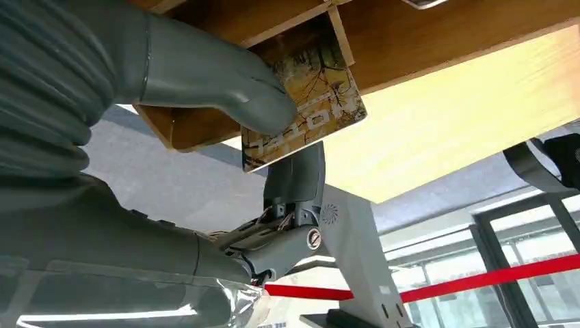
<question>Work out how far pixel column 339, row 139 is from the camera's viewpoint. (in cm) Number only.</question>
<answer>39.5</answer>
